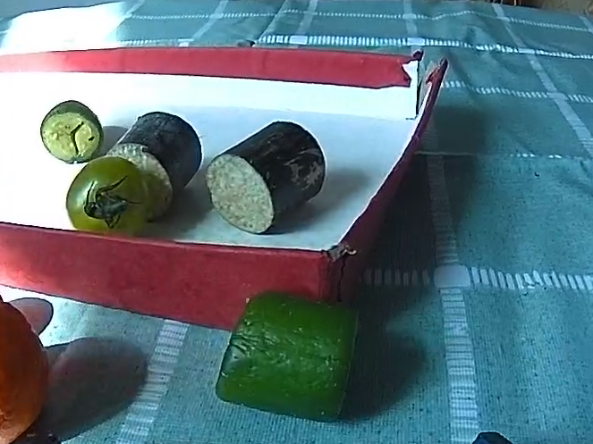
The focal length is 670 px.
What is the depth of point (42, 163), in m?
0.327
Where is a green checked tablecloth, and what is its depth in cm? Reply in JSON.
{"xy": [588, 260], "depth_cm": 23.4}
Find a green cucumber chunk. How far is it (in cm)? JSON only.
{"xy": [289, 356], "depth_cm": 16.7}
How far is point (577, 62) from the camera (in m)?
0.448
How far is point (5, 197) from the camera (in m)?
0.297
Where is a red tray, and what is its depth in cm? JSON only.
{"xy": [132, 260], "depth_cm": 20.1}
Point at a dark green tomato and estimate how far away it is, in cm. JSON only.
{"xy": [107, 196], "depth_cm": 23.6}
